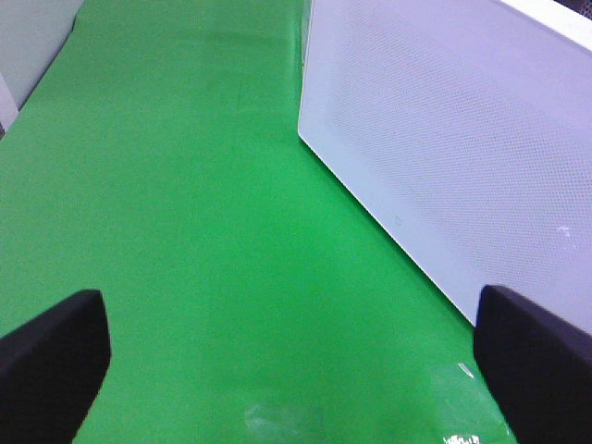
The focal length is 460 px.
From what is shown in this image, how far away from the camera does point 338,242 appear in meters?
0.451

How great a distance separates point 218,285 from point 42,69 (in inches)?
16.75

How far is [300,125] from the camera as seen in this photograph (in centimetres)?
53.4

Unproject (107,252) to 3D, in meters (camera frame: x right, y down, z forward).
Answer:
(-0.174, 0.047, 0.429)

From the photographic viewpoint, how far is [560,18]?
0.832 ft

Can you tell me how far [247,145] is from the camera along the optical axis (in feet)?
1.776

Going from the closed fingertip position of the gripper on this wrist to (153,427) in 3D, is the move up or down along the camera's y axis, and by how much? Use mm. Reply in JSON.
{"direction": "down", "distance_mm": 130}

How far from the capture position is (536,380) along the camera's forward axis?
9.7 cm

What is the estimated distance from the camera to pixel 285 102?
60.3 cm

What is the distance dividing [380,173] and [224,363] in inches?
8.51

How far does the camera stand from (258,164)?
1.708ft

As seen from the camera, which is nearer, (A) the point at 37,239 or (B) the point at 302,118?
(A) the point at 37,239

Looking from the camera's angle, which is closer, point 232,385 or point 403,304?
point 232,385

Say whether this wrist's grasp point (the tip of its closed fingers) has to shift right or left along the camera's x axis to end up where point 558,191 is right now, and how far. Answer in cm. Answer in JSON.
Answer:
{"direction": "right", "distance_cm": 16.0}

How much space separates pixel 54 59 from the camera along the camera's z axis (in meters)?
0.648

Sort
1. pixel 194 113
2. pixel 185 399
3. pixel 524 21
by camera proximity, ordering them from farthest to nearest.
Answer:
pixel 194 113 > pixel 185 399 > pixel 524 21

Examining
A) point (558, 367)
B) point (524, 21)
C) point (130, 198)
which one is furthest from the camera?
point (130, 198)

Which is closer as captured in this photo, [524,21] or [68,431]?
[68,431]

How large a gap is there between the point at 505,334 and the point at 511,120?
0.219m

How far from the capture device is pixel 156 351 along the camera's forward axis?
36.7 centimetres

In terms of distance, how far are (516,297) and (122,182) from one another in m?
0.450

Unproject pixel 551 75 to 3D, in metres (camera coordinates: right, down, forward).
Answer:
(0.144, -0.071, 0.258)

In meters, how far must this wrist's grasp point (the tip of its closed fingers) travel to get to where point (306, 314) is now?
0.284

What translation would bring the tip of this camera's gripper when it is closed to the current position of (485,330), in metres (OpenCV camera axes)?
(0.048, 0.001, -0.004)

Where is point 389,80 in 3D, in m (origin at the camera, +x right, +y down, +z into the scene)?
(0.078, -0.100, 0.375)

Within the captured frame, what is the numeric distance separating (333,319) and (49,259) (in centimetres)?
26.3

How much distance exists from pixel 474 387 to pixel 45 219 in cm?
41.6
